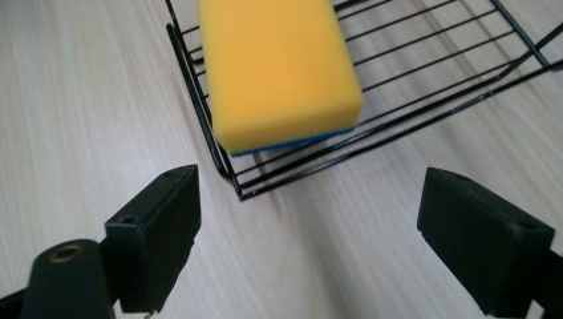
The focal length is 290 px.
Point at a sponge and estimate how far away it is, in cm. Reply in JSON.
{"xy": [286, 97], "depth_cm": 13.1}
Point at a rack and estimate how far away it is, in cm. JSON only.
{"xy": [472, 28], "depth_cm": 21.5}
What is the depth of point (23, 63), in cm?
23.5
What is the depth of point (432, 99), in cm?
20.1
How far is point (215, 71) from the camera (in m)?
0.14
